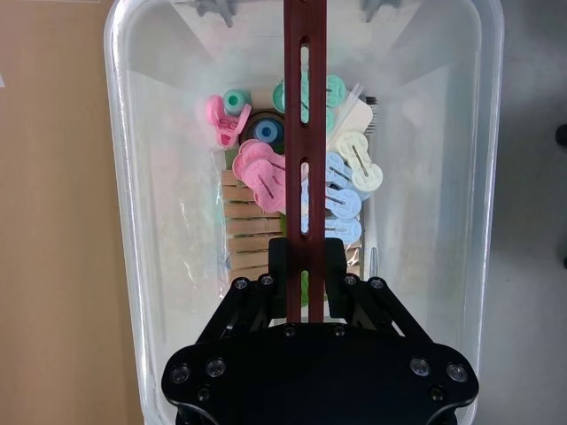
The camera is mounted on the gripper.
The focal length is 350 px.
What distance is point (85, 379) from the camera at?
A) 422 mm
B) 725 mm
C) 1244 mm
A) 422 mm
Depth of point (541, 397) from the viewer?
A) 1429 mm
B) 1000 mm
B) 1000 mm
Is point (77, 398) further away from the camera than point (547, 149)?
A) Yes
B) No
B) No
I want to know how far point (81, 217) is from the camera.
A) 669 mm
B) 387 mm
B) 387 mm
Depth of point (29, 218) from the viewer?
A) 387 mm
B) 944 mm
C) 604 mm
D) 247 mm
A) 387 mm
